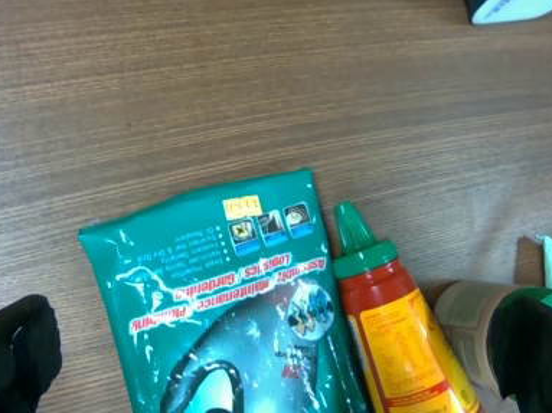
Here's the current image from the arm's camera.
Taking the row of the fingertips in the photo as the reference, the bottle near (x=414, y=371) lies below it.
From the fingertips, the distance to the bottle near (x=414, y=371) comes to 19 cm.
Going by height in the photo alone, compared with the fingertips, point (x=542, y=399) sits lower.
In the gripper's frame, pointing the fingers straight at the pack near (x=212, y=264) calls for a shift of 4 cm to the left and 10 cm down.
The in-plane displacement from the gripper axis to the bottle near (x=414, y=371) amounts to 7 cm to the right and 15 cm down.
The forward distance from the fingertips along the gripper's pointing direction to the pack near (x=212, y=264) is 14 cm.
